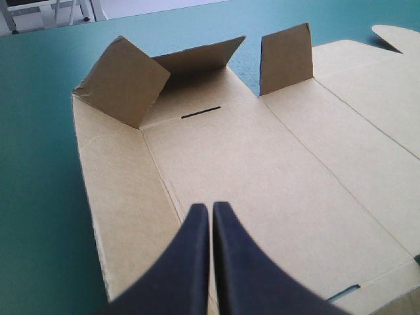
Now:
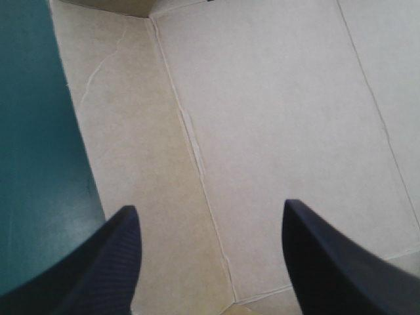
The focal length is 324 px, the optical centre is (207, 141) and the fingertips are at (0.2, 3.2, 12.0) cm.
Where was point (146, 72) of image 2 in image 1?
[135, 151]
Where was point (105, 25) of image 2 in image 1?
[108, 121]
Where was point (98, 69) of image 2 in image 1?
[99, 137]
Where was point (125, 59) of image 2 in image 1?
[120, 140]
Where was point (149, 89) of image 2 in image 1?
[137, 160]
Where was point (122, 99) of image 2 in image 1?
[115, 156]
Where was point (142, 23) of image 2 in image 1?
[133, 130]
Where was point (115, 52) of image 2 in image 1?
[113, 135]
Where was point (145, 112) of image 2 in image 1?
[133, 169]
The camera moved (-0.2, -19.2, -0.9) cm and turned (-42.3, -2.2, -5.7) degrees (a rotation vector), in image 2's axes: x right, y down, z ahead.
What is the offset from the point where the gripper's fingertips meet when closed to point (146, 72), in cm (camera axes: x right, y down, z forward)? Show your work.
Match in image 1: (135, 151)
Lens distortion: small
Corrected for the turn = (135, 151) rotated by (42.3, 2.2, 5.7) degrees = (142, -145)
Disparity in y = -145 − 72 = -217 px
Pixels from centre = -145 − 141 = -286 px
Depth = (focal length × move down − pixels from centre × move ahead) / disparity = (324 × (-19.2) − (-286) × (-0.9)) / (-217) = (-6220.8 − 257.4) / (-217) = -6478.2 / (-217) = 29.9 cm
Right of the camera = (x − centre x) × depth / focal length = (146 − 207) × 29.9 / 324 = -5.6 cm
Down from the camera = (y − centre y) × depth / focal length = (72 − 141) × 29.9 / 324 = -6.4 cm
From the fingertips = (right, down, depth) − fingertips = (-5.6, -6.4, 29.9) − (0.2, 3.2, 12.0) = (-5.8, -9.6, 17.9) cm
If I closed now, would that point be between the fingertips? no
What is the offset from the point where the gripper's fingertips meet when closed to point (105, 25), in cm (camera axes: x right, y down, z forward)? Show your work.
Match in image 1: (108, 121)
Lens distortion: small
Corrected for the turn = (108, 121) rotated by (42.3, 2.2, 5.7) degrees = (101, -206)
Disparity in y = -206 − 25 = -231 px
Pixels from centre = -206 − 141 = -347 px
Depth = (focal length × move down − pixels from centre × move ahead) / disparity = (324 × (-19.2) − (-347) × (-0.9)) / (-231) = (-6220.8 − 312.3) / (-231) = -6533.1 / (-231) = 28.3 cm
Right of the camera = (x − centre x) × depth / focal length = (105 − 207) × 28.3 / 324 = -8.9 cm
Down from the camera = (y − centre y) × depth / focal length = (25 − 141) × 28.3 / 324 = -10.1 cm
From the fingertips = (right, down, depth) − fingertips = (-8.9, -10.1, 28.3) − (0.2, 3.2, 12.0) = (-9.1, -13.3, 16.3) cm
If I closed now, would that point be between the fingertips? no
